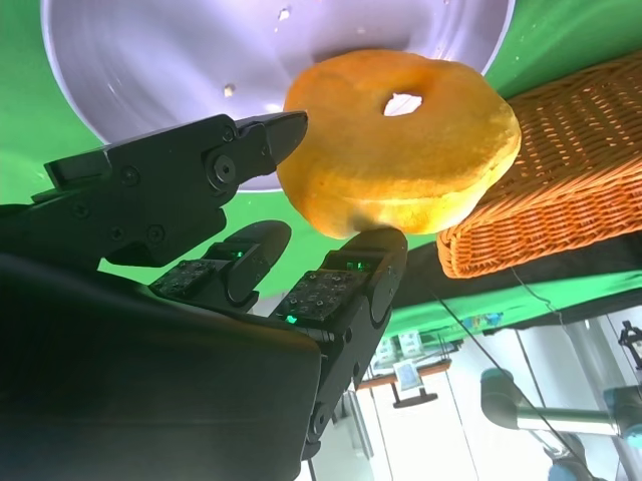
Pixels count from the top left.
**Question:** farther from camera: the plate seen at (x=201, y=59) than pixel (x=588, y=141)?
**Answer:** nope

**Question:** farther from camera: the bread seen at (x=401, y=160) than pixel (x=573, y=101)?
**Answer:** nope

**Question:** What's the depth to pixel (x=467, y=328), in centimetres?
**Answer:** Maybe 91.7 centimetres.

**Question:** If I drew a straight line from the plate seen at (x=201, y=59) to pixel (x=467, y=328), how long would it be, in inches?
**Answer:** Roughly 34.9 inches.

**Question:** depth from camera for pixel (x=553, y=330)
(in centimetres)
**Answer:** The camera is 166.7 centimetres from pixel (x=553, y=330).

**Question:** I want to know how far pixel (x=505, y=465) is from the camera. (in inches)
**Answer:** Roughly 64.4 inches.

